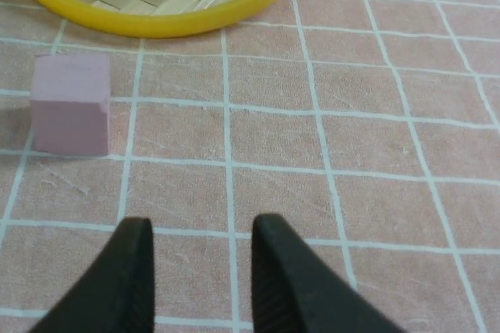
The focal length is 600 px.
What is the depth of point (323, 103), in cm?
32.0
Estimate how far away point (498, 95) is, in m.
0.334
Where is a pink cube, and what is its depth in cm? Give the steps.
Location: (72, 79)
Endpoints: (70, 55), (70, 155)
Size in the image = 155 - 55 = 100 px
True size ≈ 4.7 cm
Distance from the camera = focal length * true size / size in the image = 600 * 4.7 / 100 = 28.2 cm
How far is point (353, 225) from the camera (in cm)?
26.2
